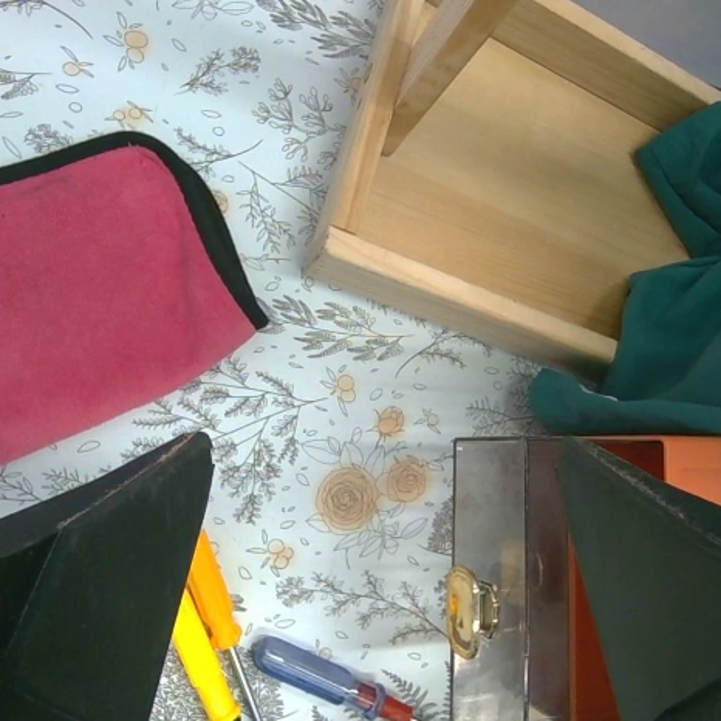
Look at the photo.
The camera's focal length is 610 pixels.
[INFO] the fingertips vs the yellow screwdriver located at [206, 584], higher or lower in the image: Higher
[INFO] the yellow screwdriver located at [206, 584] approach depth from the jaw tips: 4 cm
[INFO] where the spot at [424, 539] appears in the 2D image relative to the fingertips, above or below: Below
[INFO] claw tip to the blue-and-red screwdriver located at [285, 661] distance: 24 cm
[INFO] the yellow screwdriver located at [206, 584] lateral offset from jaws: Left 10 cm
